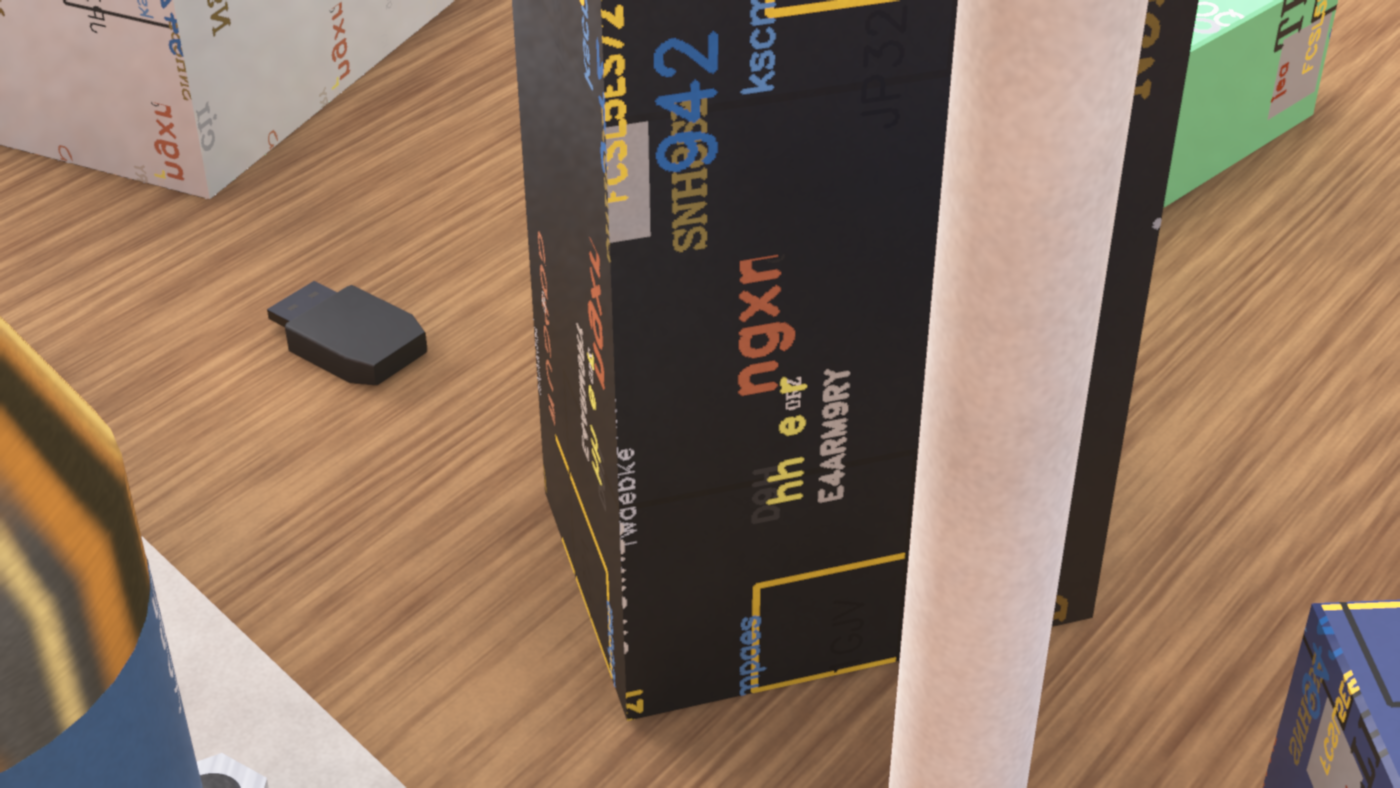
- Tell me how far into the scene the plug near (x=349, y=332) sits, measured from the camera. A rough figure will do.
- ~407 mm
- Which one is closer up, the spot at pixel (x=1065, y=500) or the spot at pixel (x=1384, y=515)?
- The spot at pixel (x=1065, y=500)
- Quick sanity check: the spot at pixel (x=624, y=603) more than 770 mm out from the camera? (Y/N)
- N
